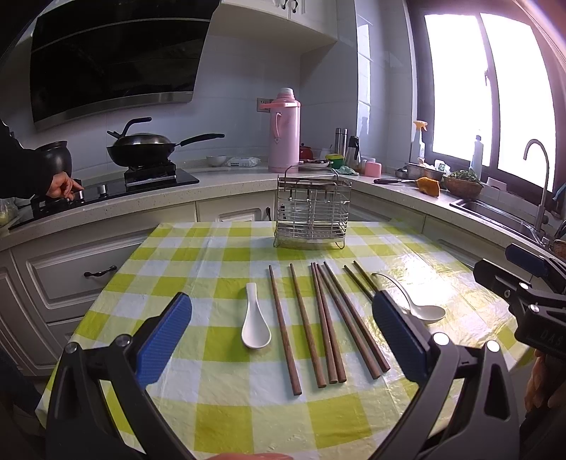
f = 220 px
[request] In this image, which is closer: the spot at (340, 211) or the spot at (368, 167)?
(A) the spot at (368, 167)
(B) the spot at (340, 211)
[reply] (B)
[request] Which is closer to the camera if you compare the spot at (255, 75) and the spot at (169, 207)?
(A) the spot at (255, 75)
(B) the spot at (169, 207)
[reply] (B)
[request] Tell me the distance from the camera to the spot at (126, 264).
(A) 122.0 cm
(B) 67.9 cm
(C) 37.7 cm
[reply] (C)
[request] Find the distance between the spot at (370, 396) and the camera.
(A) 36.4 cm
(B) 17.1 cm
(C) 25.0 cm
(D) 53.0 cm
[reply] (B)
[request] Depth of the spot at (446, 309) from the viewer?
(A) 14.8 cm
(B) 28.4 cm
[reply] (B)
